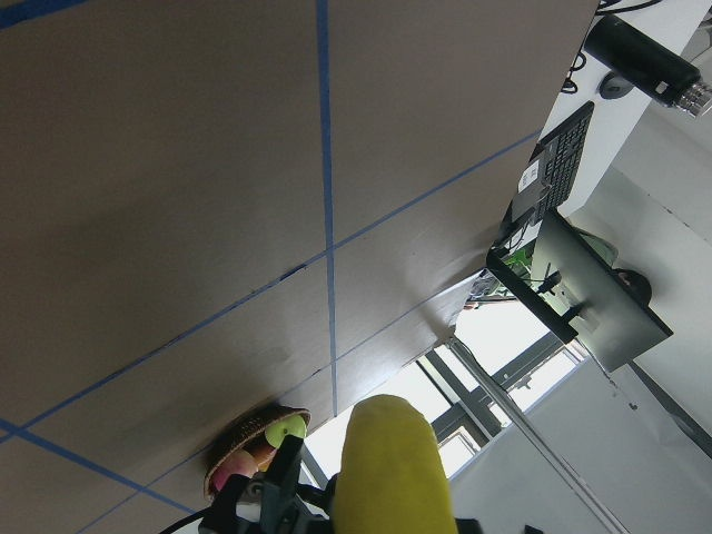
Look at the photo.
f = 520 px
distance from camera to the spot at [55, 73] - 0.303 m
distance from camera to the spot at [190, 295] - 0.552 m
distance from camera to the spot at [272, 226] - 0.551 m
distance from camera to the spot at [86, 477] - 0.718 m
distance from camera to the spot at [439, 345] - 1.452 m
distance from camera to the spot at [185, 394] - 0.718 m
